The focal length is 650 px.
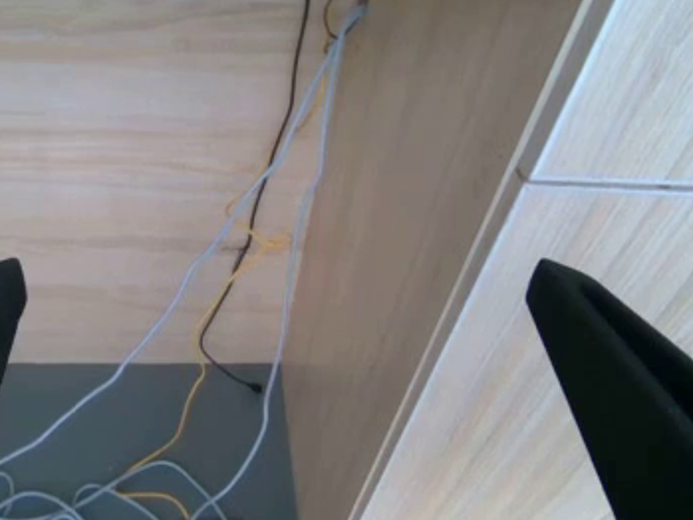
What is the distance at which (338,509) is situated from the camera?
2.713 ft

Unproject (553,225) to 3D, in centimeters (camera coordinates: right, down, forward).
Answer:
(13.4, -2.1, 46.9)

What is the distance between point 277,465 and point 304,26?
69.4 cm

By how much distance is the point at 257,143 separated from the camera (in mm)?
928

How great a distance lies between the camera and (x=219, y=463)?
1085 mm

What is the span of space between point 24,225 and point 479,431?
0.713 m

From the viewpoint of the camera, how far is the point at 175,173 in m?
0.939

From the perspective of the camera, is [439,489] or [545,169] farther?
[439,489]

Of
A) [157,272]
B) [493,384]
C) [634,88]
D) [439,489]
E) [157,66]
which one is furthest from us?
[157,272]

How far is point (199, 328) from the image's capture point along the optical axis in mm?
1151

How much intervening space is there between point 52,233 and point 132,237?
0.121 meters

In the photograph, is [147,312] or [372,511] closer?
[372,511]

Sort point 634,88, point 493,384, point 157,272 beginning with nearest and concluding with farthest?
point 634,88, point 493,384, point 157,272

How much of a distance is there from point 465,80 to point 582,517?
0.533 meters

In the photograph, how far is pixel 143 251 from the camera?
1.019m

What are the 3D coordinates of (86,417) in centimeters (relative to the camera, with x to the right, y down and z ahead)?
(-45.1, 27.7, 108.9)

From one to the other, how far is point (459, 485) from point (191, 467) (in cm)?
52.9

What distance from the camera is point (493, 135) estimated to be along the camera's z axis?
47.9 cm

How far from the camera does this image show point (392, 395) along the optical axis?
0.653 metres

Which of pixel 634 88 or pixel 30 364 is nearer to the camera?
pixel 634 88

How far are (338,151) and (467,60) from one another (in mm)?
360

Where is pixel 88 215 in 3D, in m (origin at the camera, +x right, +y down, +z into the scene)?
(-0.386, -0.067, 0.958)

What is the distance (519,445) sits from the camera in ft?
2.188
